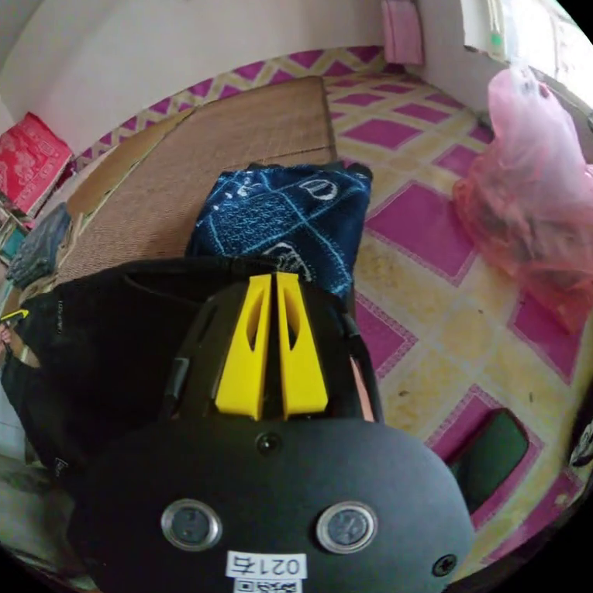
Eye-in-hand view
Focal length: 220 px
Please tell me the depth of pixel [126, 141] as seen from the camera. In cm, please.
121.7
Which one is less deep in the scene, pixel [440, 430] or pixel [223, 218]?
pixel [440, 430]
Determine the distance from pixel [191, 122] to pixel [440, 430]. In cm, please.
155.6
